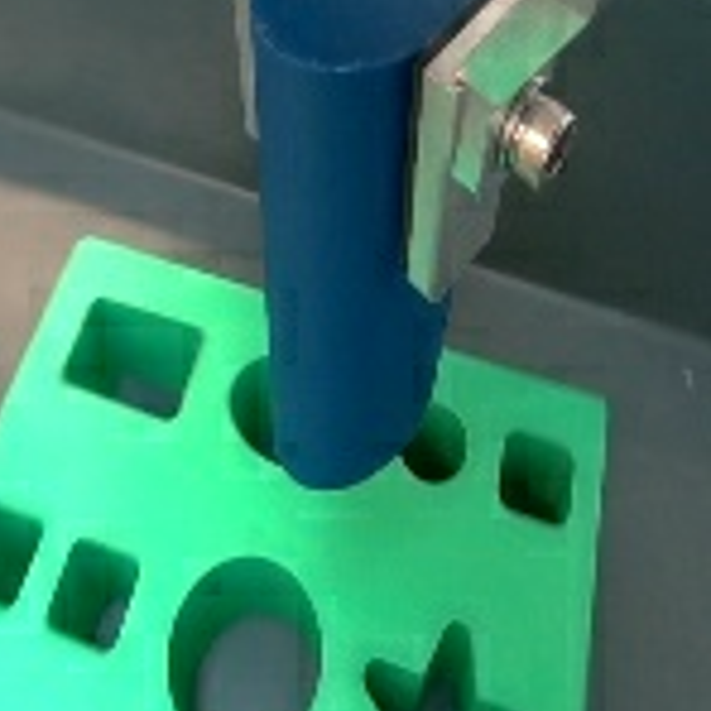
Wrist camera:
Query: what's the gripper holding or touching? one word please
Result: peg
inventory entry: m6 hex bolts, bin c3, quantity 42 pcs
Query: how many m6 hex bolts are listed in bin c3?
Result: 42 pcs
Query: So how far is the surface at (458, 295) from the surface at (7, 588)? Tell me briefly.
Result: Estimated: 0.230 metres.
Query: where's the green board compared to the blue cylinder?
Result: the green board is under the blue cylinder.
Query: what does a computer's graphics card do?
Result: it renders the images and video that get shown on the screen.
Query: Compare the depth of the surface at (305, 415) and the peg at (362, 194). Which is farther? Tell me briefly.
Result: Farther: the surface at (305, 415)
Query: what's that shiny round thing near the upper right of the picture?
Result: it's a metal bolt or screw head on the gripper.
